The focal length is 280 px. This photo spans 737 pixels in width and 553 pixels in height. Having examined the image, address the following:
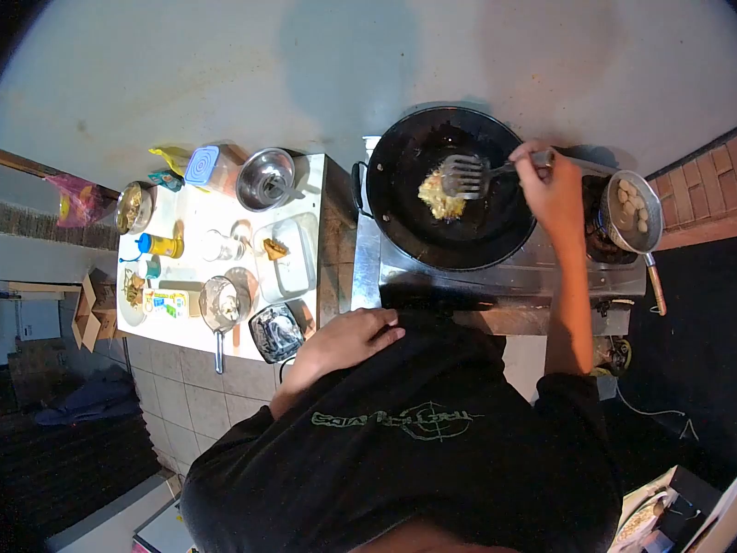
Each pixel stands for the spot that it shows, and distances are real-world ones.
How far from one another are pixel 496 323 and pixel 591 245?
31.0 cm

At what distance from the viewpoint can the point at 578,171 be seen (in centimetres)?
24.0

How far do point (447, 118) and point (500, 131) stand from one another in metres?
0.111

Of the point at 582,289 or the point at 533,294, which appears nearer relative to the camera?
the point at 582,289

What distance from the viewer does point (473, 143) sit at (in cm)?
48.6

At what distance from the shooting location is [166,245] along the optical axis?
0.766 meters

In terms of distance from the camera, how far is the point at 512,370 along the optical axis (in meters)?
1.323

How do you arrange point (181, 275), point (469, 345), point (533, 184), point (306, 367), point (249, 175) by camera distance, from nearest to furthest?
1. point (533, 184)
2. point (306, 367)
3. point (469, 345)
4. point (249, 175)
5. point (181, 275)

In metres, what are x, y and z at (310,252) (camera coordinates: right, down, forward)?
(-0.153, -0.062, 0.732)

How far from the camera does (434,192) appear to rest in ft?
1.718

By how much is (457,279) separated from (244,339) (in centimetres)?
62.6

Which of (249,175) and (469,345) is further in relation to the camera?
(249,175)

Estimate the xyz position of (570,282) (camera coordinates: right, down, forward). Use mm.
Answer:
(227, 7, 261)

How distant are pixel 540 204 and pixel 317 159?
0.654 m

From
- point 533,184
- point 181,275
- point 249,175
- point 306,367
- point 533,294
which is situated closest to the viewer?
point 533,184

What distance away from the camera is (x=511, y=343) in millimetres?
1272

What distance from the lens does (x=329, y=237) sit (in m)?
1.510

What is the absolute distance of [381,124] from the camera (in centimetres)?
60.8

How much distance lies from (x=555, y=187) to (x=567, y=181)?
0.016 metres

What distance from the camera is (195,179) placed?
61.8 centimetres

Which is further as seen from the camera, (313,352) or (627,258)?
(627,258)

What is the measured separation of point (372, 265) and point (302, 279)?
0.694 feet

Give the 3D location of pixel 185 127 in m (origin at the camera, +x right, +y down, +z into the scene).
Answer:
(-0.467, -0.369, 0.527)
